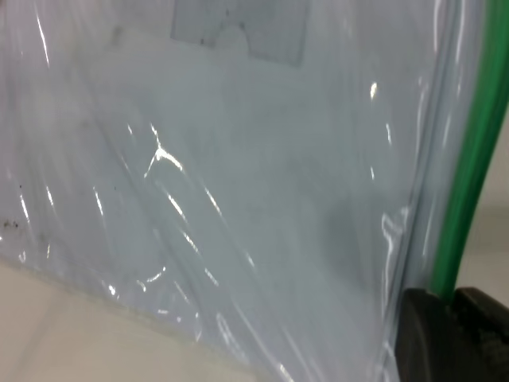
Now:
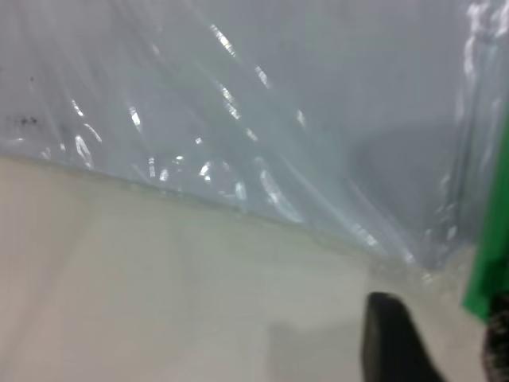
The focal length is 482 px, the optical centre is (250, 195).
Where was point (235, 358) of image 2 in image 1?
out of view
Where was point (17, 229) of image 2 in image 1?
[21, 319]
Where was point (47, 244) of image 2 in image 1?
[50, 336]
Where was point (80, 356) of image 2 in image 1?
out of view
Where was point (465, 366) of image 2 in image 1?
out of view
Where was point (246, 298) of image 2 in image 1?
out of view
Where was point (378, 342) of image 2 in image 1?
on the gripper
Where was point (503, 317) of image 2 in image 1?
on the gripper
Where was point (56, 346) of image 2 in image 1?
out of view
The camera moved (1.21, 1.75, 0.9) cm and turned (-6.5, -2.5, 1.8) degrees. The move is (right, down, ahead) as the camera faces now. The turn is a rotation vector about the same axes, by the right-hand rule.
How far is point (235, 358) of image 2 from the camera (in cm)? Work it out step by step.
Same point in image 1: out of view, so can't triangulate
Depth ~ 19.0 cm
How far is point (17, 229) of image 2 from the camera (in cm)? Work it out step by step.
Same point in image 1: (21, 319)
Lens distortion: small
With the camera's turn undone = (21, 319) rotated by (6.5, 2.5, -1.8) degrees = (54, 267)
Shift in y = 267 - 229 = 38 px
Pixels from centre = 267 - 195 = 72 px
Depth = (focal length * move down - pixels from centre * move ahead) / shift = (482 * 1.75 - 72 * 0.9) / 38 = (843.5 - 64.8) / 38 = 778.7 / 38 = 20.5 cm
